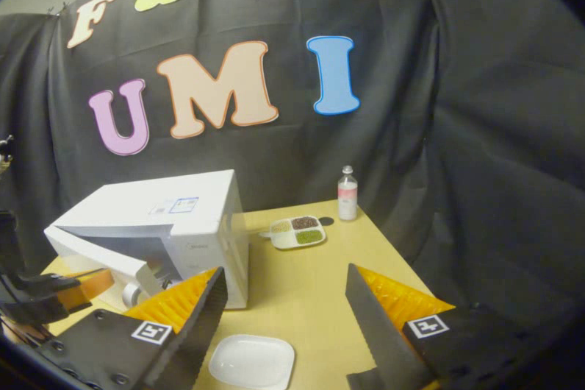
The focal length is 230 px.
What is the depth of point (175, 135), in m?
0.743
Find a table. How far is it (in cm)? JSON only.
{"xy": [318, 270], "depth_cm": 52.5}
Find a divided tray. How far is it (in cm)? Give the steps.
Position in the image: (296, 232)
Endpoints: (267, 236), (323, 228)
Size in the image = sqrt((323 - 267)**2 + (236 - 228)**2) = 57 px
True size ~ 17.1 cm
Distance = focal length * true size / size in the image = 230 * 17.1 / 57 = 69.0 cm
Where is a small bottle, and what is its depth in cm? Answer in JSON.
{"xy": [347, 193], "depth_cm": 68.6}
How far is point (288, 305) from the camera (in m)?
0.427
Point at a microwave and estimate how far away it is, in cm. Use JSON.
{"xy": [164, 218], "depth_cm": 36.5}
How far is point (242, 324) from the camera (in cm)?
38.2
